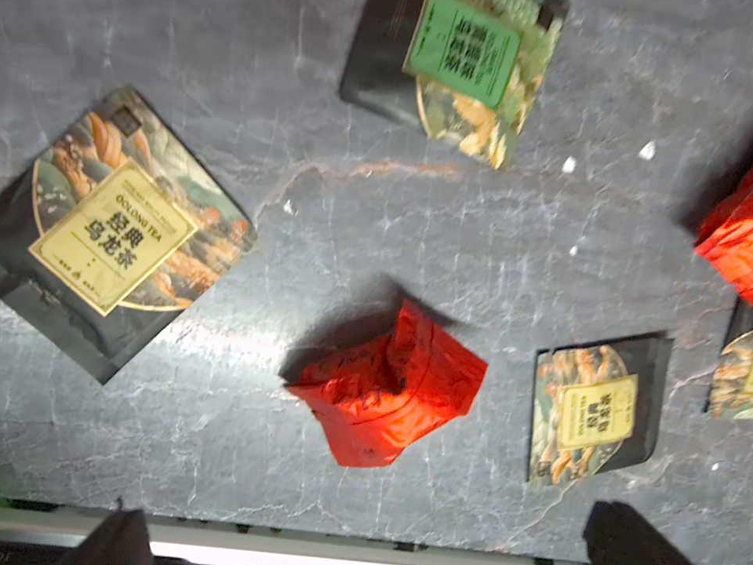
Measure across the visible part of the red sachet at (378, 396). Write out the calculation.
Physical span ~ 7.3 cm
Edges: (325, 432), (458, 342)
Span in the image = sqrt((458 - 325)**2 + (432 - 342)**2) = 161 px
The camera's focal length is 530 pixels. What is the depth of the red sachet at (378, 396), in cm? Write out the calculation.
Depth = focal length * physical span / span in the image = 530 * 7.3 / 161 = 24.0 cm
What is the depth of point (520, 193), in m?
0.267
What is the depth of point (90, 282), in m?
0.215
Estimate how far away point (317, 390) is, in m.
0.231
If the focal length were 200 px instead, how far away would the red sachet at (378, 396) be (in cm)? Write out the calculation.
Depth = focal length * physical span / span in the image = 200 * 7.3 / 161 = 9.1 cm
